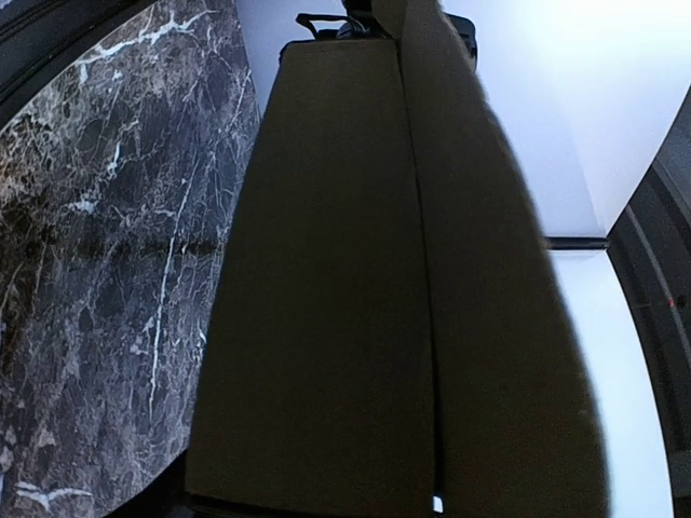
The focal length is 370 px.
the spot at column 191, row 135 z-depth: 14.5 in.
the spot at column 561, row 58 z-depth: 20.6 in.
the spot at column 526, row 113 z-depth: 25.1 in.
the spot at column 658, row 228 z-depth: 71.5 in.
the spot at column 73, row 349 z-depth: 7.7 in.
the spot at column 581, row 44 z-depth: 19.4 in.
